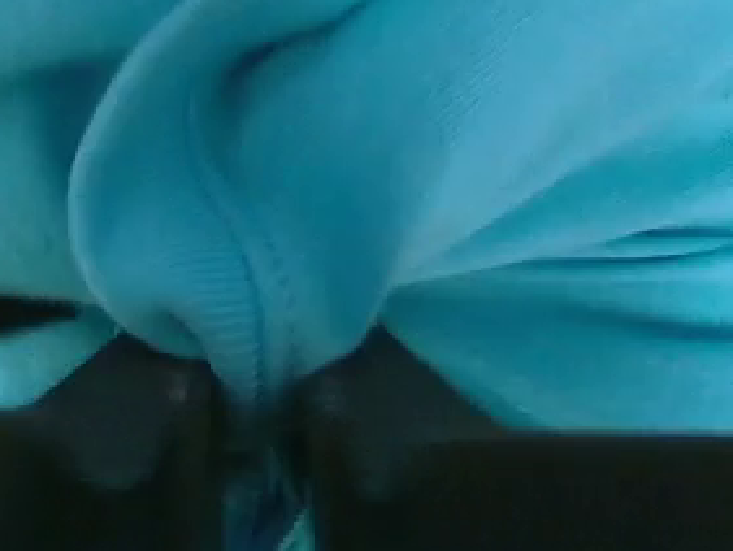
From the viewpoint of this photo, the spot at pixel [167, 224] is four inches away.
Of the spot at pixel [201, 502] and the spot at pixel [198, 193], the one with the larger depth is the spot at pixel [198, 193].
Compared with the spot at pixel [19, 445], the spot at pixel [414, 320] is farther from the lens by four inches.
